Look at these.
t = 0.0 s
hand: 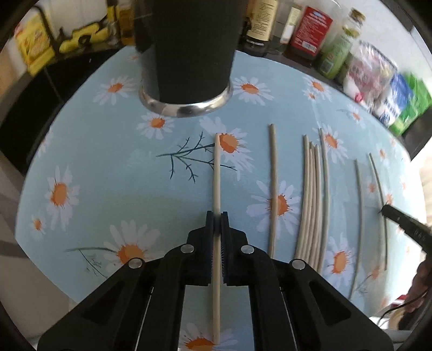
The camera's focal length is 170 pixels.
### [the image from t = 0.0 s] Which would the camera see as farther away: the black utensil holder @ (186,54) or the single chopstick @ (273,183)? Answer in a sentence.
Checking the black utensil holder @ (186,54) against the single chopstick @ (273,183), the farther from the camera turns out to be the single chopstick.

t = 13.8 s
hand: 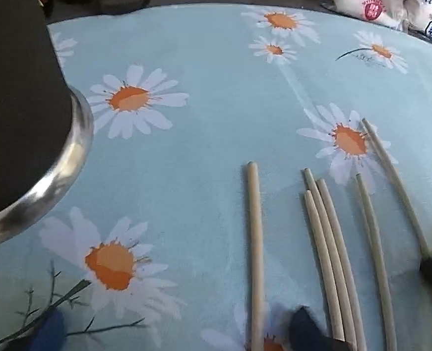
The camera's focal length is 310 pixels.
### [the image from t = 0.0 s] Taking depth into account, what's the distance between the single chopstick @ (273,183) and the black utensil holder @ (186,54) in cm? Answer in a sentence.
The black utensil holder @ (186,54) lies at a distance from the single chopstick @ (273,183) of about 13.8 cm.

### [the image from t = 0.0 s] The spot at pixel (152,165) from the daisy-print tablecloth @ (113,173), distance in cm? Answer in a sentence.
The estimated distance from the daisy-print tablecloth @ (113,173) to the spot at pixel (152,165) is 4.0 cm.

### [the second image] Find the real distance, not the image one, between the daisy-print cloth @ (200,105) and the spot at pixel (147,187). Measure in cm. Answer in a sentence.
The distance from the daisy-print cloth @ (200,105) to the spot at pixel (147,187) is 6.1 cm.

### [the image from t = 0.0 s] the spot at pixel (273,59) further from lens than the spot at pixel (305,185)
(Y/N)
Y

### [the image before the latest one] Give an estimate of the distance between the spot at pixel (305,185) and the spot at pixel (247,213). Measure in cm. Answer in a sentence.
The segment joining the spot at pixel (305,185) and the spot at pixel (247,213) has a length of 7.0 cm.

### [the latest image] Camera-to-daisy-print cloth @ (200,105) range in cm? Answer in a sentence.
Looking through the camera, the daisy-print cloth @ (200,105) is about 17.3 cm away.

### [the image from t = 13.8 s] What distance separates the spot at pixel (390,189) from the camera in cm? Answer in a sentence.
From the lens, the spot at pixel (390,189) is about 15.9 cm away.

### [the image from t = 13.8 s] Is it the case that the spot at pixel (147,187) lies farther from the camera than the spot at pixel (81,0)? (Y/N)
N

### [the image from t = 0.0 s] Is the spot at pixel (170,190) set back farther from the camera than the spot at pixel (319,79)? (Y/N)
N

